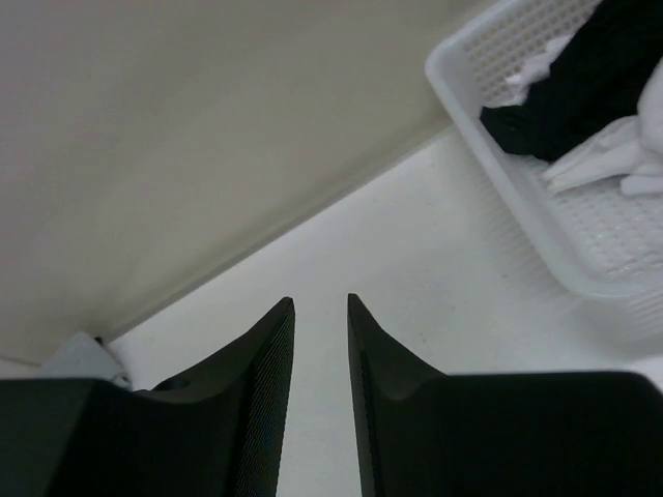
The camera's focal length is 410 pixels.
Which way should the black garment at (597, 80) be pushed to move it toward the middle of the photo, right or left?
left

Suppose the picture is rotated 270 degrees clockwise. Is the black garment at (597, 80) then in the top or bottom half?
top

